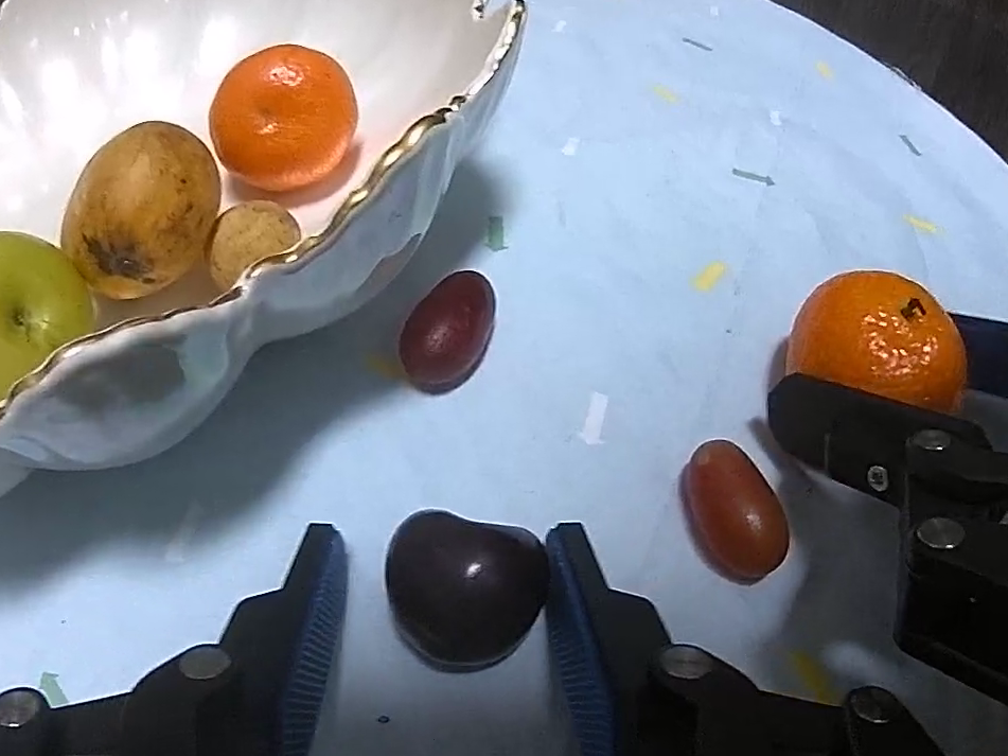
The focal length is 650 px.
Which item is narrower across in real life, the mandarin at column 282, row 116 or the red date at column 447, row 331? red date
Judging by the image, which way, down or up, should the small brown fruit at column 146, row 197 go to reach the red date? down
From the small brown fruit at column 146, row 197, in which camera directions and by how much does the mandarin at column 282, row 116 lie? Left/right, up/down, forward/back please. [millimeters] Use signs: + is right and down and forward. 20, -33, 39
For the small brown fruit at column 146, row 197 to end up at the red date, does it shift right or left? right
